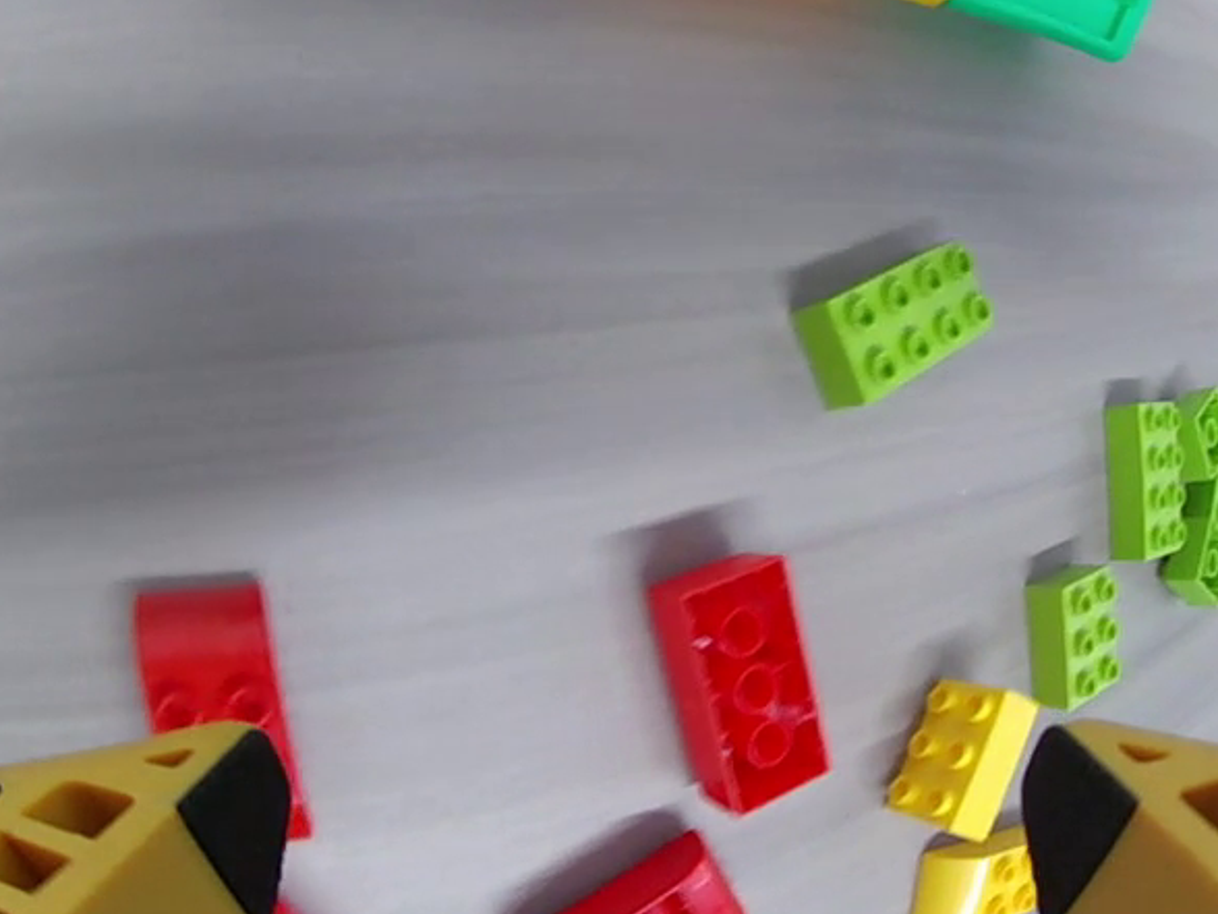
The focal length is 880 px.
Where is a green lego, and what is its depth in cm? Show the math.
Pixel: (879, 334)
Endpoints: (874, 278), (918, 374)
Size in pixels = √((918 - 874)² + (374 - 278)²) = 106 px
True size ≈ 3.2 cm
Depth = focal length · true size / size in pixels = 880 · 3.2 / 106 = 26.6 cm
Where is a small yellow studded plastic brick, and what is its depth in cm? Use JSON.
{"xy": [953, 776], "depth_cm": 23.5}
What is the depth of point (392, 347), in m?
0.205
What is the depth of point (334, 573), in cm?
19.1
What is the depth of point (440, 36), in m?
0.221
